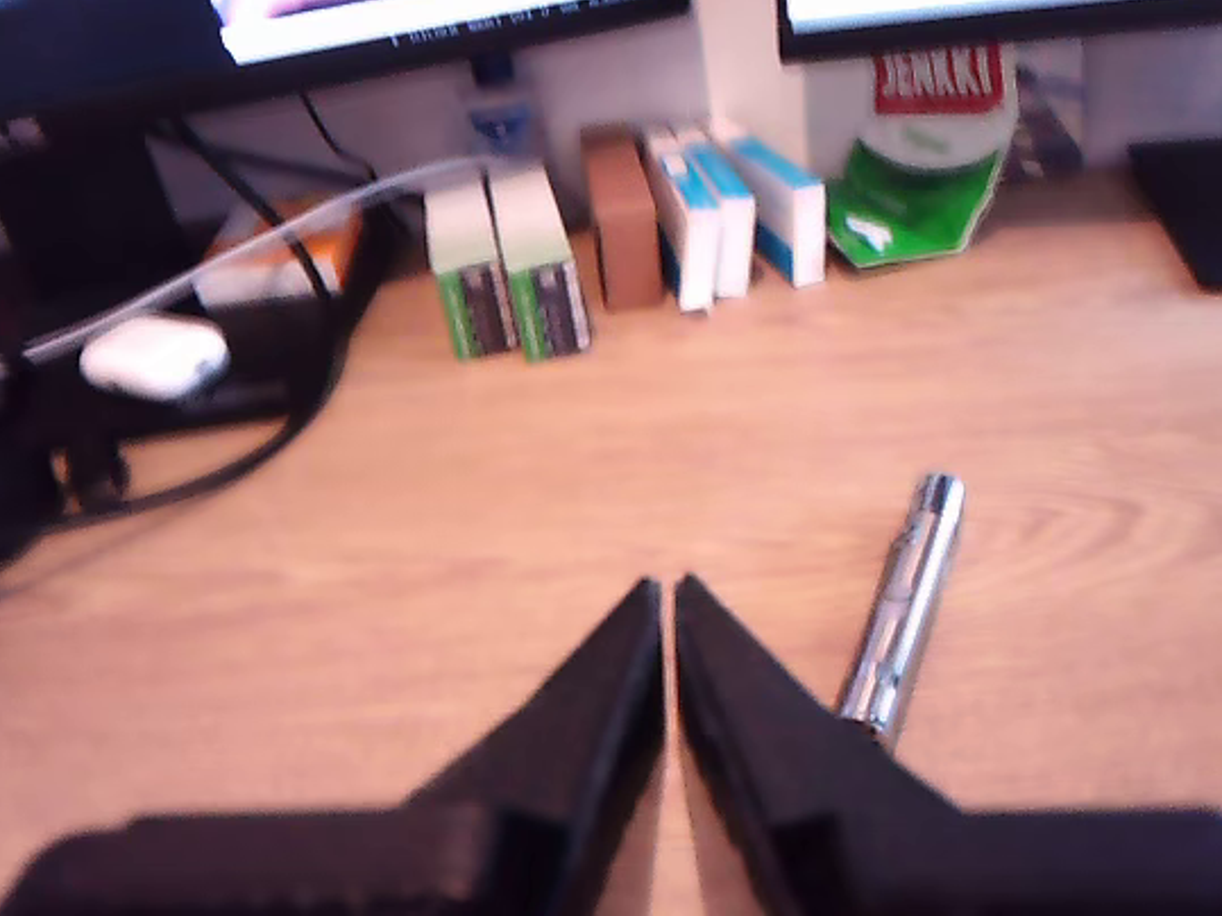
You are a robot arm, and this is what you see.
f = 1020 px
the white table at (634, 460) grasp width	White table not found
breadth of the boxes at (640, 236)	3 centimeters
